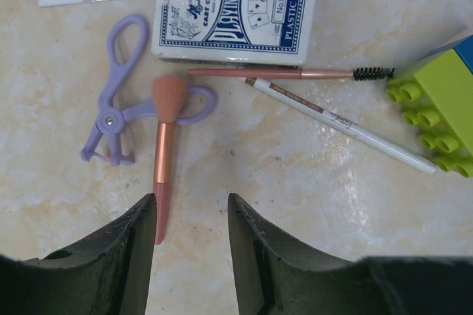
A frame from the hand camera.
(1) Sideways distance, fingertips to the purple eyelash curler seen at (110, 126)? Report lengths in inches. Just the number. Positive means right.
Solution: -2
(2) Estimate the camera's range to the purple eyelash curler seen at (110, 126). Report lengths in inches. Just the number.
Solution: 7
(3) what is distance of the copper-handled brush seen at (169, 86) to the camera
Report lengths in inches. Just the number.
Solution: 7
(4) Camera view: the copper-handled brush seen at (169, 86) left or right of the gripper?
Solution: left
